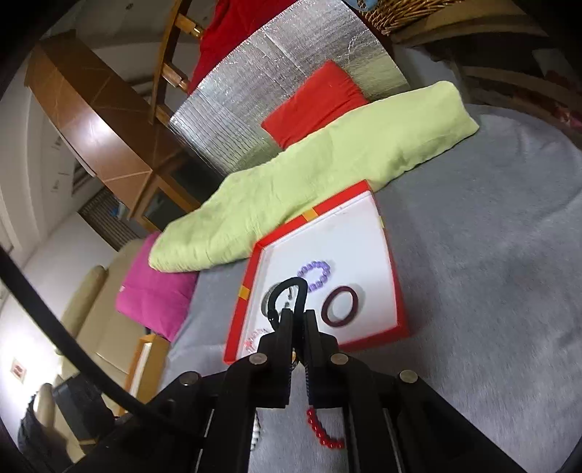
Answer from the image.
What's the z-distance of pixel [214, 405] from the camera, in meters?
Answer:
0.065 m
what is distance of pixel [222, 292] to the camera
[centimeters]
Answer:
50.9 cm
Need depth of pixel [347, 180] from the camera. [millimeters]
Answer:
367 mm
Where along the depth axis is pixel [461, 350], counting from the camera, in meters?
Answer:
0.136 m
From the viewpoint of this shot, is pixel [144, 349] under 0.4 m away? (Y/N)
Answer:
N
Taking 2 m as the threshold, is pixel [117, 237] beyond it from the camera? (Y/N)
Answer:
Y
